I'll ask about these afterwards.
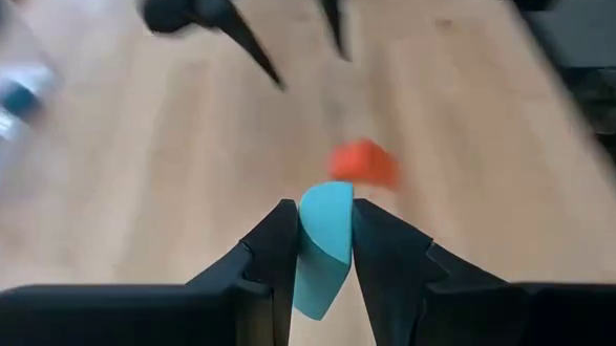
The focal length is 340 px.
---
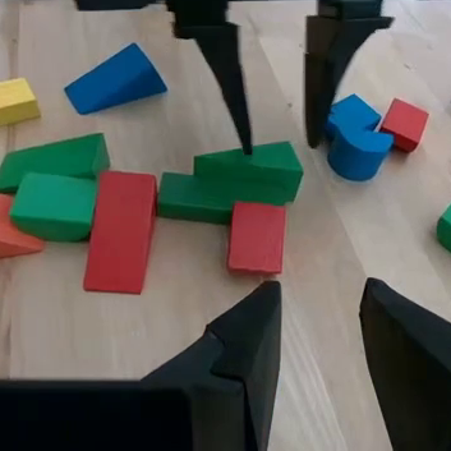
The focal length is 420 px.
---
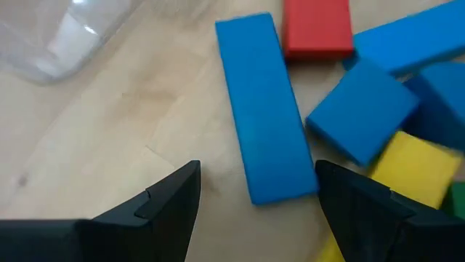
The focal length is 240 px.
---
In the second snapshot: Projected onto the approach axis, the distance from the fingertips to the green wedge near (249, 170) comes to 14.7 centimetres.
